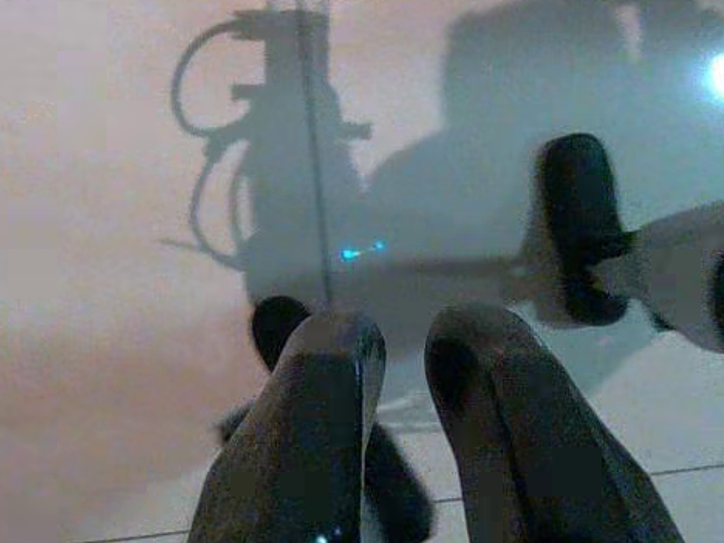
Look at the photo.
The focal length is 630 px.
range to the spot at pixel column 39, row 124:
57.8 cm.
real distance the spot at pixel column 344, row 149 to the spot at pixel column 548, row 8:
23.5 cm.
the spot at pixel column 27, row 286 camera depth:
60.7 cm.
